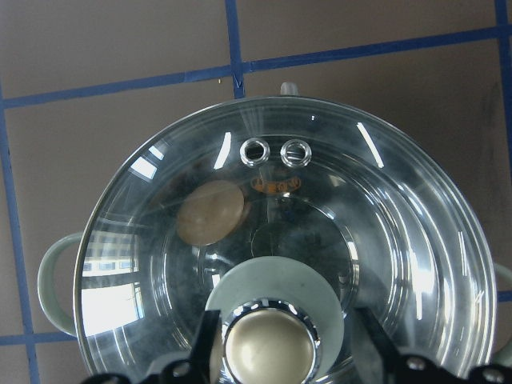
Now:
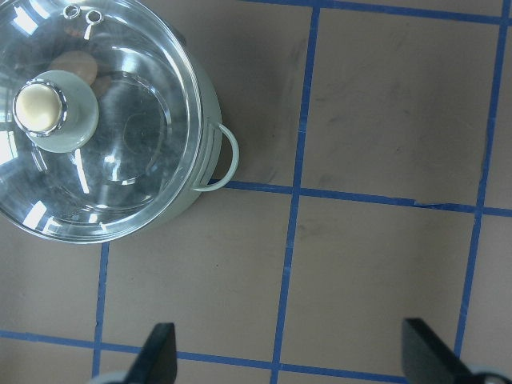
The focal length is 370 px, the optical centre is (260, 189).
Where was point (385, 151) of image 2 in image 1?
out of view
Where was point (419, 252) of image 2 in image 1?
out of view
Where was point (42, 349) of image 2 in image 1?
out of view
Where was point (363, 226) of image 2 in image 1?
out of view
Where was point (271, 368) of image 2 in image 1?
out of view
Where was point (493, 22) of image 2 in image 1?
out of view
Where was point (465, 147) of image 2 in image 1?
out of view
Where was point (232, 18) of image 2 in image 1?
[388, 77]
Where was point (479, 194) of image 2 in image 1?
out of view
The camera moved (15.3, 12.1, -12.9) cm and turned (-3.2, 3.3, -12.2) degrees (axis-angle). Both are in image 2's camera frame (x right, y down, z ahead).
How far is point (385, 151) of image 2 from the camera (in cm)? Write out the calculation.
Match in image 1: out of view, so can't triangulate
Depth: about 47.1 cm
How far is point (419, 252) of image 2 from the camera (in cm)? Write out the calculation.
Match in image 1: out of view, so can't triangulate
Depth: about 47.9 cm
